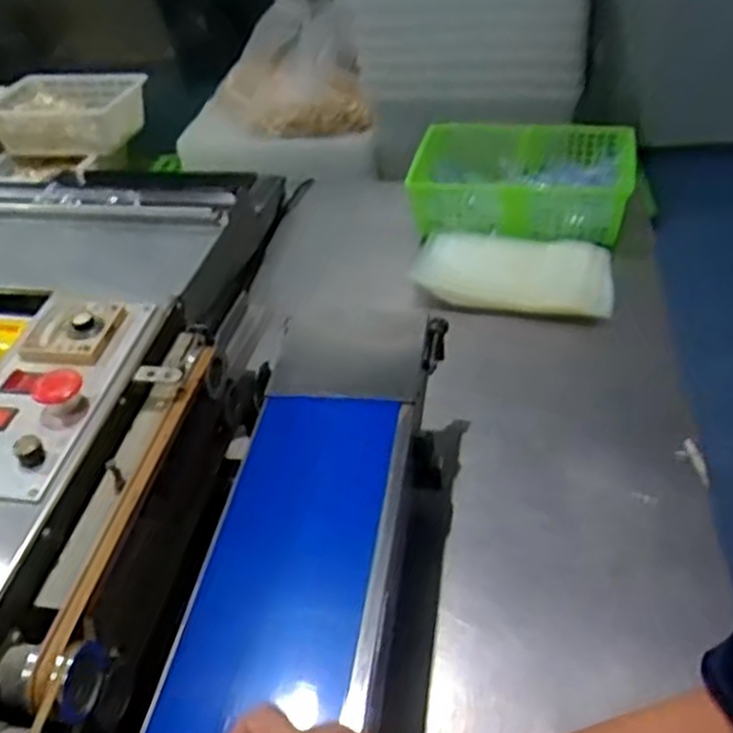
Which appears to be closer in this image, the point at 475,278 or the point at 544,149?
the point at 475,278

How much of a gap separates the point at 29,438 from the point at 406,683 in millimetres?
458

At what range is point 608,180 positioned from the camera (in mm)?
1210

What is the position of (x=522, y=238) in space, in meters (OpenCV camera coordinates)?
(0.244, -0.199, 1.176)

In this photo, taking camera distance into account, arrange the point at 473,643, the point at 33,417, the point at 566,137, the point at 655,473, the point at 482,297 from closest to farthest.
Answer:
the point at 33,417 < the point at 473,643 < the point at 655,473 < the point at 482,297 < the point at 566,137

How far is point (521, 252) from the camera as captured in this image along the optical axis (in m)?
1.152

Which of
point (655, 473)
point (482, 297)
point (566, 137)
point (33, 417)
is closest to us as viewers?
point (33, 417)

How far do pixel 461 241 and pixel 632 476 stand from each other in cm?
49.9

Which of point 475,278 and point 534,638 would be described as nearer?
point 534,638

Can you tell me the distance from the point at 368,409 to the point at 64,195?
741 mm

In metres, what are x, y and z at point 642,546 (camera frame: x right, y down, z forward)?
(0.281, 0.184, 0.768)

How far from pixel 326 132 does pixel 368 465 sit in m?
2.074

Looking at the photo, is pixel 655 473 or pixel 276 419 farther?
pixel 655 473

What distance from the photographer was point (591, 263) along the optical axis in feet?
3.604

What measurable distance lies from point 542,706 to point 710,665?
0.310 m

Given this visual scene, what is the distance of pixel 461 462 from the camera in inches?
33.61

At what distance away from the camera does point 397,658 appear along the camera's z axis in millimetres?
788

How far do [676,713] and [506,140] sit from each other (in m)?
1.001

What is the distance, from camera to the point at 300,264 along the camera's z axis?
1.302 m

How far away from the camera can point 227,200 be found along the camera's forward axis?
1.142m

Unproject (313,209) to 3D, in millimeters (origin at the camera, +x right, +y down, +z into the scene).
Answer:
(-92, -273, 1305)

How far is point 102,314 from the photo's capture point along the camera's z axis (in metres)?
0.680

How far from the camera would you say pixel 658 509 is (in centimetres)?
79.5
